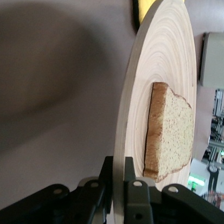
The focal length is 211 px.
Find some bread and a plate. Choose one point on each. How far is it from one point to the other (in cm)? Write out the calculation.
Bread: pixel (171, 133), depth ≈ 25.6 cm
Plate: pixel (160, 62), depth ≈ 24.0 cm
Gap in the image plane ≈ 8.5 cm
Depth gap = 25.6 - 24.0 = 1.6 cm
Total distance = √(gap in the image plane² + depth gap²) = √(8.5² + 1.6²) = 8.6 cm
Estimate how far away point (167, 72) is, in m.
0.261
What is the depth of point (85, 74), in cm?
28.8
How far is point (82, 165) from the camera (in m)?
0.312
